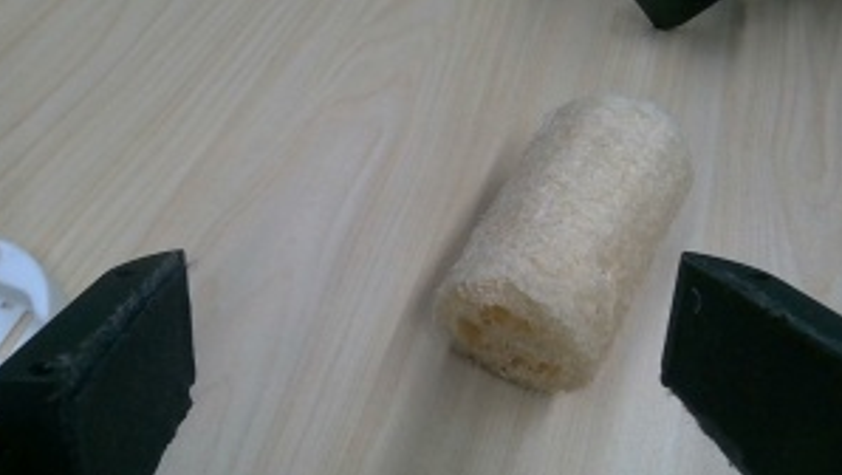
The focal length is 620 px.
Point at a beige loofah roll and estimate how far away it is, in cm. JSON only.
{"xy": [543, 278], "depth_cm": 15.1}
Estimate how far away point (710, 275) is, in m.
0.086
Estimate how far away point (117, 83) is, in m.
0.259
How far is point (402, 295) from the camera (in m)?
0.203
